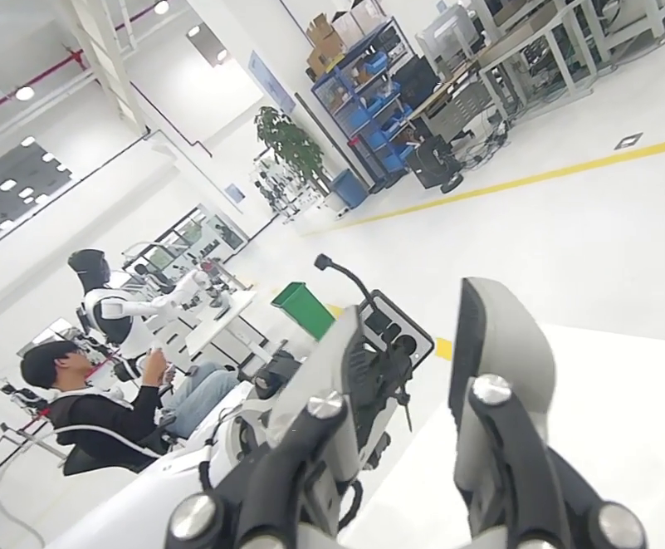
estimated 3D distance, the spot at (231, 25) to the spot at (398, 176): 2.72 metres
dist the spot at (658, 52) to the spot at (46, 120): 7.95 metres
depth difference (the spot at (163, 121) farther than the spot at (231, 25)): 1.77 metres
